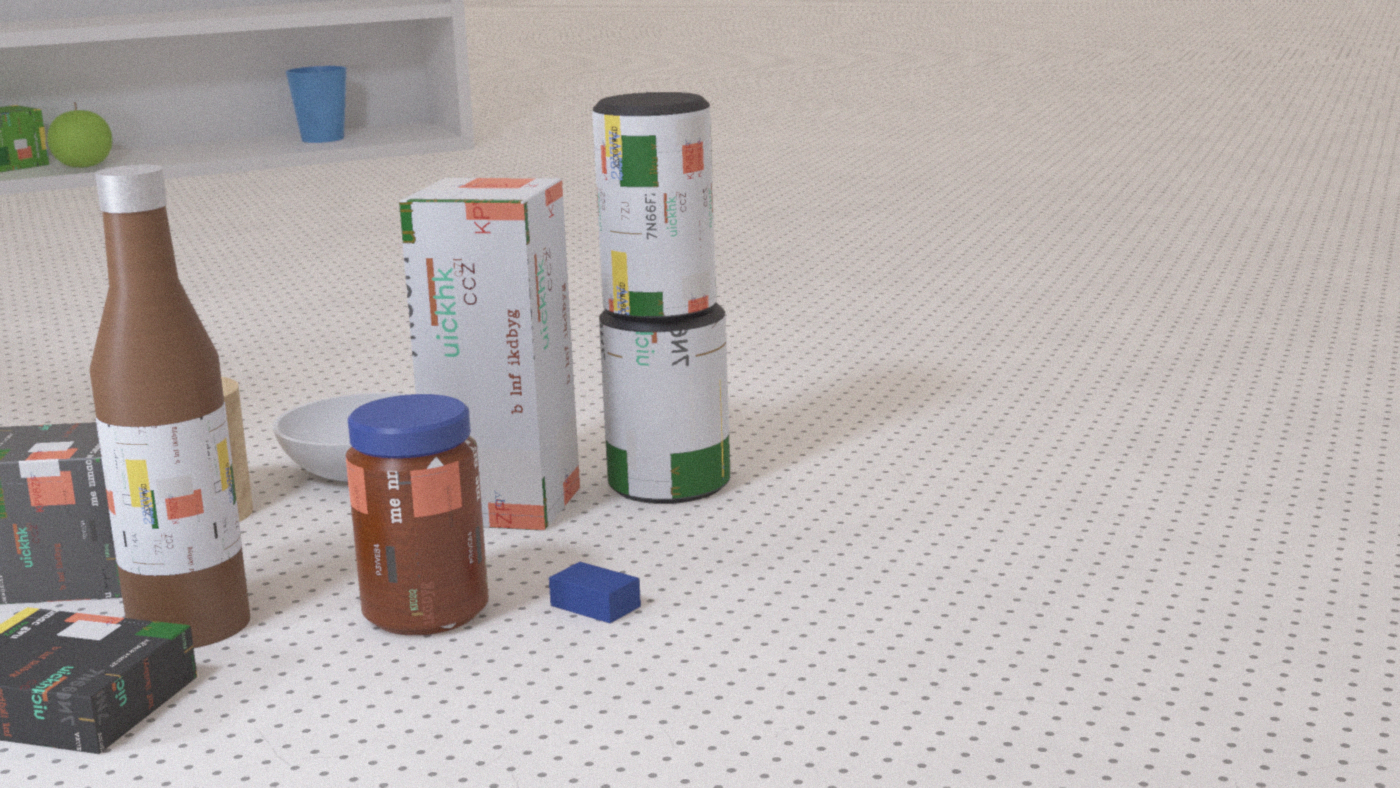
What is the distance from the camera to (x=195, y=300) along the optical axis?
154.1cm

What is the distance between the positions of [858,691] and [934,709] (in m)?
0.037

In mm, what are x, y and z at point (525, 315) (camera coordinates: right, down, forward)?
(-95, -43, 948)

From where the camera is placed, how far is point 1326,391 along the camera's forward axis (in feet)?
3.869

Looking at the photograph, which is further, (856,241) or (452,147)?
(452,147)

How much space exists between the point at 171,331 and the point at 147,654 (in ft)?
0.492

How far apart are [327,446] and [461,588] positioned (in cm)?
22.1

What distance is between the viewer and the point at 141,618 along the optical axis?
850mm

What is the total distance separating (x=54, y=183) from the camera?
2.106 metres

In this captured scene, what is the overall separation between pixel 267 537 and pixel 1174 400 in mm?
598

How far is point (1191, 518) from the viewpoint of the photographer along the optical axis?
0.969m

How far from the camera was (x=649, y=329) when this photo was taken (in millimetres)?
985

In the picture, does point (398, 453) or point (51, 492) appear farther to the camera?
point (51, 492)

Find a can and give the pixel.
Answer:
[655, 205]

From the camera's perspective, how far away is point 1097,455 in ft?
3.521

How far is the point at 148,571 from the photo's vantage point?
0.839 m

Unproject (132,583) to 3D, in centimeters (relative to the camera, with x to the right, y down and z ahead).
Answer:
(-27.5, 9.2, 84.6)

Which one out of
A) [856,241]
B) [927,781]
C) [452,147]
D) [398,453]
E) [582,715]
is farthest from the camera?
[452,147]

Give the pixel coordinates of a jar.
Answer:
(416, 514)
